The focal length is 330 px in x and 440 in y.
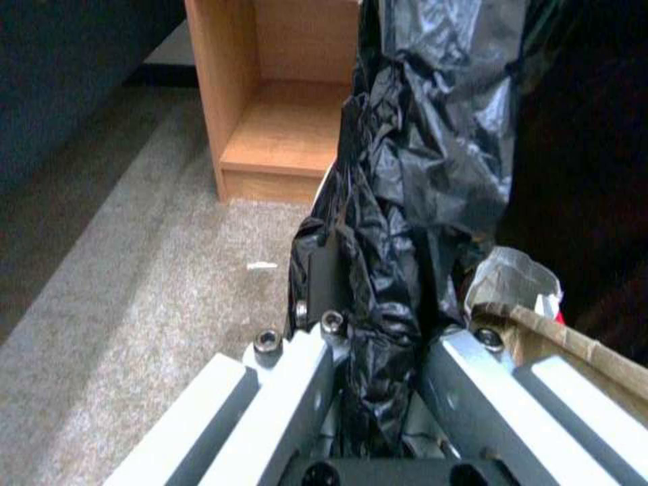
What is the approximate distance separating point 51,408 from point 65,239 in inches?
10.58

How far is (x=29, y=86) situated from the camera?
1.183 ft

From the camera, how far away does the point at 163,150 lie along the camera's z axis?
768 mm

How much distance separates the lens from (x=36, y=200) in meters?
0.657

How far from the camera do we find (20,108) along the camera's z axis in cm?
35.5

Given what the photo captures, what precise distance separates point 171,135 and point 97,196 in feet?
0.679

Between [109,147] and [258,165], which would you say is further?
[109,147]

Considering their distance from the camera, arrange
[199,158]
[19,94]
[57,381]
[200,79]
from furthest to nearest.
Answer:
[199,158] → [200,79] → [57,381] → [19,94]

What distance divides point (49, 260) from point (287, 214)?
417 millimetres

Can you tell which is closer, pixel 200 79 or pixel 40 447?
pixel 40 447

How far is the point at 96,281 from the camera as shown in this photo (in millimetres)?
540

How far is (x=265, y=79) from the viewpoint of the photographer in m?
0.840

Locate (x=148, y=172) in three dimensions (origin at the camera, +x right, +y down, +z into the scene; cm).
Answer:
(-38.1, -11.6, 71.8)

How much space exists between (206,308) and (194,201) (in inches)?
8.59

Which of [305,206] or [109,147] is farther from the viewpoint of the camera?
[109,147]

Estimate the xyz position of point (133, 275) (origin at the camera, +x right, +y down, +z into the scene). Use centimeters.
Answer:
(-31.6, 4.0, 54.9)

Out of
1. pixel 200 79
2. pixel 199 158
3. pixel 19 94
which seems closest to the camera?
pixel 19 94

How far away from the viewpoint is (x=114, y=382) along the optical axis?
1.441ft

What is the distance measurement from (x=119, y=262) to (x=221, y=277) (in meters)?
0.183

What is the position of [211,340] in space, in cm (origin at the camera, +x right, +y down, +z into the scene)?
(-16.2, 10.6, 47.9)

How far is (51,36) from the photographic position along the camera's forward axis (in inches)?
14.83

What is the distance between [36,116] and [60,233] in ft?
0.974

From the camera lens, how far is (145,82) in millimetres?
973
